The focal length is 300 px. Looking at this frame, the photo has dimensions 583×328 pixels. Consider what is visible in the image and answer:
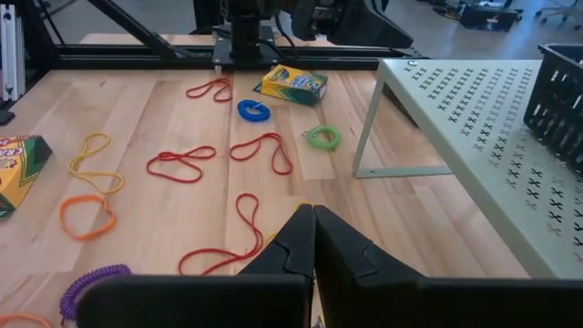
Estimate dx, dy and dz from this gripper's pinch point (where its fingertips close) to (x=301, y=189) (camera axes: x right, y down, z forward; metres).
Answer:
(0.005, 0.010, 0.252)

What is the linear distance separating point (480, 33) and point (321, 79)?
369.5 cm

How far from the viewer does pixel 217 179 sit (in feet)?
1.196

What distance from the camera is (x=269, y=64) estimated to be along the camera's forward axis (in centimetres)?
56.8

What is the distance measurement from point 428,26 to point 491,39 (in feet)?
2.142

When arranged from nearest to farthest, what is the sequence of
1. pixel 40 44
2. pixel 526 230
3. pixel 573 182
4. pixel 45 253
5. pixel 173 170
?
pixel 526 230 < pixel 573 182 < pixel 45 253 < pixel 173 170 < pixel 40 44

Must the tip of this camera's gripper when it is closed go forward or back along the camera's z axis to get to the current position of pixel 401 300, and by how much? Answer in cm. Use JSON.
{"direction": "back", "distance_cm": 7.0}

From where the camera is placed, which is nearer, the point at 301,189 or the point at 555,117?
the point at 555,117

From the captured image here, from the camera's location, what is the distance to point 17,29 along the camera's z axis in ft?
1.545

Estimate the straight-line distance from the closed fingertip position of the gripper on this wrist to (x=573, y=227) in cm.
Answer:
13.7

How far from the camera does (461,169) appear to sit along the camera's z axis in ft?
0.591

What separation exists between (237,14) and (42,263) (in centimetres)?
45.0

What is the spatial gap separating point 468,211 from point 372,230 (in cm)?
12.9

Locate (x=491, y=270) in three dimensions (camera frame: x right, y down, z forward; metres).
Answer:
(0.206, 0.106, 0.296)

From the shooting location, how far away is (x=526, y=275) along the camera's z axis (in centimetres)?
29.3

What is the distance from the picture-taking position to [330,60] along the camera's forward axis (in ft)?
1.969

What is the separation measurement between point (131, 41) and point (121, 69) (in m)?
0.111

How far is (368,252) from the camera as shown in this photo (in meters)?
0.068

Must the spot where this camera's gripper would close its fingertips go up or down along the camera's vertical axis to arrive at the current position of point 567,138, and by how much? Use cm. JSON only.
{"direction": "up", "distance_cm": 3.5}

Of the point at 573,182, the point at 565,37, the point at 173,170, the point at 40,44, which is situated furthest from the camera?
the point at 565,37

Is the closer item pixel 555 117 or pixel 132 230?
pixel 555 117

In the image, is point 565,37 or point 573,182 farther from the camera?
point 565,37

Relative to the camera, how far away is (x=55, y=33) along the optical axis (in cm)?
55.2

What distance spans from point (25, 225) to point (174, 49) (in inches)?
15.17

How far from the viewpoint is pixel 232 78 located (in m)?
0.555

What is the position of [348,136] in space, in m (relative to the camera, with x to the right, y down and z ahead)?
(0.090, -0.045, 0.445)

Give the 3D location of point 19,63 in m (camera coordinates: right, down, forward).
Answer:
(-0.435, -0.166, 0.471)
